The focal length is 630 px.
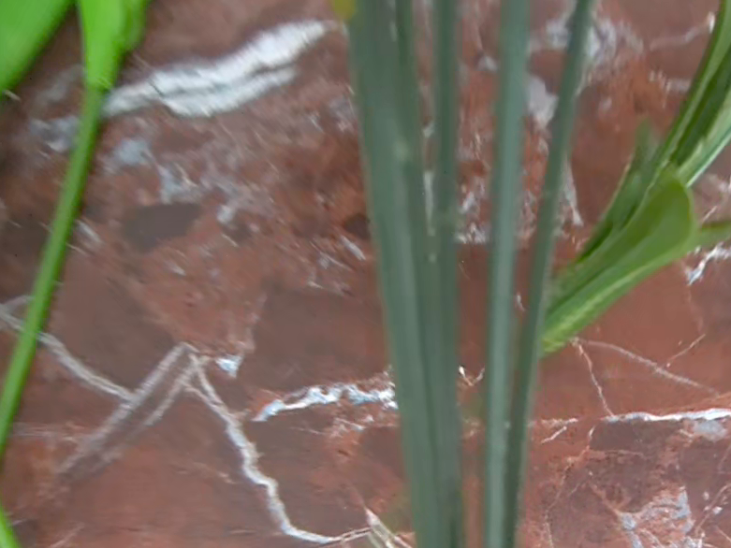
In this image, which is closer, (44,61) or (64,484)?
(64,484)

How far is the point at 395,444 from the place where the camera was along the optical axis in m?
0.206

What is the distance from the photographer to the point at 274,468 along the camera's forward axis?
212 millimetres

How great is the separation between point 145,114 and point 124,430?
0.102m

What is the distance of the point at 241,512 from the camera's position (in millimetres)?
211

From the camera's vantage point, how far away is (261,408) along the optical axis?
21.7 centimetres

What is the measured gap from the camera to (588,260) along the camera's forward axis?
20.6 centimetres

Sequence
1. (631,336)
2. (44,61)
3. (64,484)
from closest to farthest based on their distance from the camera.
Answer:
(631,336)
(64,484)
(44,61)

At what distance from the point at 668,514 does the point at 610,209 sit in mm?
97

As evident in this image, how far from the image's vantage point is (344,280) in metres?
0.221

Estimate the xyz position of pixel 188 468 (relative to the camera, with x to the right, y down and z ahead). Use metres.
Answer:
(-0.057, 0.062, 0.217)

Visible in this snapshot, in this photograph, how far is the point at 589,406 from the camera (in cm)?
19.7

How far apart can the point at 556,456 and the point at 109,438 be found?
149mm

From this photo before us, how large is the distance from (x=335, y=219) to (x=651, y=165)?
0.360ft

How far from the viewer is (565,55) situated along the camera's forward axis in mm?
223

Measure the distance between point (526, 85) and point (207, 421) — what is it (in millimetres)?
153

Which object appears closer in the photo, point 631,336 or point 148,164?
point 631,336

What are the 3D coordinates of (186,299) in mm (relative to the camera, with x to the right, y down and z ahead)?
(-58, 10, 229)

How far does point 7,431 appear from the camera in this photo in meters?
0.230

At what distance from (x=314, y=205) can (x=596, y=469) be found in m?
0.127

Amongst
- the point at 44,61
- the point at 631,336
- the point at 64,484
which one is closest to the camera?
the point at 631,336

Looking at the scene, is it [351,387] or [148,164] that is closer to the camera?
[351,387]

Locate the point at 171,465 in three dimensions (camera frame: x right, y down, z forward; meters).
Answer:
(-0.063, 0.061, 0.218)
